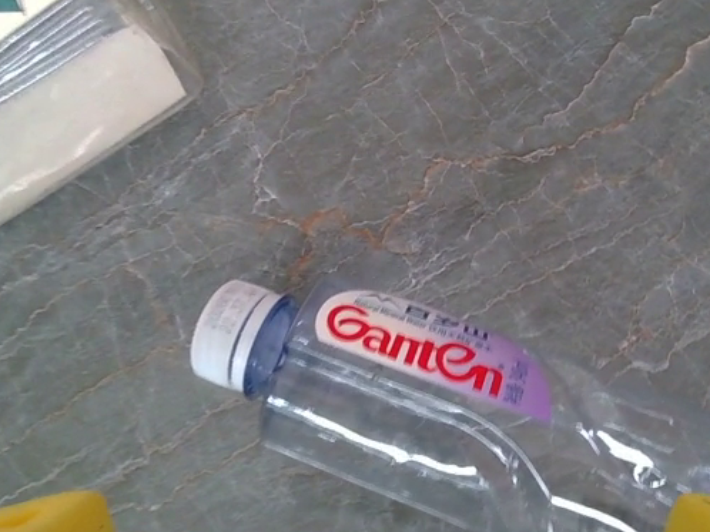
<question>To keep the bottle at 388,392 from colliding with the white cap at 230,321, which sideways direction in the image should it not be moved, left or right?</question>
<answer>left</answer>
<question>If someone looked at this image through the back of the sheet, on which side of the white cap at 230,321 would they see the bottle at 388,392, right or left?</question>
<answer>left</answer>
